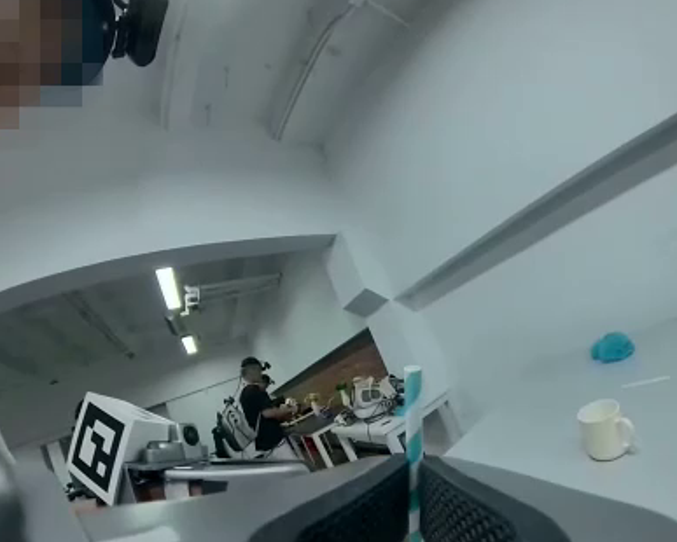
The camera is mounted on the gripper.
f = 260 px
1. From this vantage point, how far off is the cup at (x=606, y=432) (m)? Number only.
0.236
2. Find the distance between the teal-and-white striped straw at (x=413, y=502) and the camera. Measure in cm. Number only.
7.8
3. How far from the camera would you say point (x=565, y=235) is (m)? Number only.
0.993
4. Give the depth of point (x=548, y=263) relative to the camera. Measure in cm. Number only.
107.3
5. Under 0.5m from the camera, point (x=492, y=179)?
No
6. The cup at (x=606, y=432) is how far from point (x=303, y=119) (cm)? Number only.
268.2
